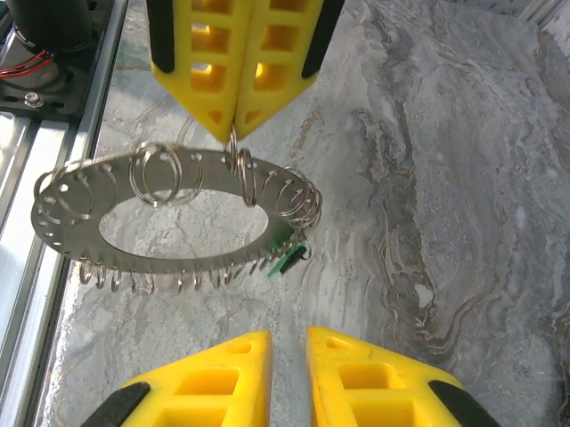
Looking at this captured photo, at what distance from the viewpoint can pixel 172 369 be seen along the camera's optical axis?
2.76 inches

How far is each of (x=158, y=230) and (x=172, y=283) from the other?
0.150ft

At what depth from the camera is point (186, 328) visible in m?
0.25

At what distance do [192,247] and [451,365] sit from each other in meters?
0.24

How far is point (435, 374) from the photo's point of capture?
0.07 m

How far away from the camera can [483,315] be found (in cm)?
32.0

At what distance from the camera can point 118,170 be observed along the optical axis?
0.12 m

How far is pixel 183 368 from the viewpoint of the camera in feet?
0.23

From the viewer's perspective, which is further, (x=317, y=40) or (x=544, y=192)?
(x=544, y=192)

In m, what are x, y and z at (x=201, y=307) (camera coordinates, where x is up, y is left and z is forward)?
(-0.070, 0.064, 0.261)

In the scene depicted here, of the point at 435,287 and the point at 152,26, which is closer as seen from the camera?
the point at 152,26

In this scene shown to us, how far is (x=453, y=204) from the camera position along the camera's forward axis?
0.38 meters

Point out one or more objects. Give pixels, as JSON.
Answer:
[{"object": "keyring", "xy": [205, 178]}, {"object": "green key", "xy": [285, 258]}]

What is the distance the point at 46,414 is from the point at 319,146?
30.8 centimetres

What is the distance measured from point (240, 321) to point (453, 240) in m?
0.23

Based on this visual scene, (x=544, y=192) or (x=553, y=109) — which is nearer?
(x=544, y=192)

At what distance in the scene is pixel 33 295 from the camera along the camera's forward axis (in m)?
0.24

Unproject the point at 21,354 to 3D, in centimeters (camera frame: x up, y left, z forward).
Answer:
(-9.0, 16.9, 22.0)
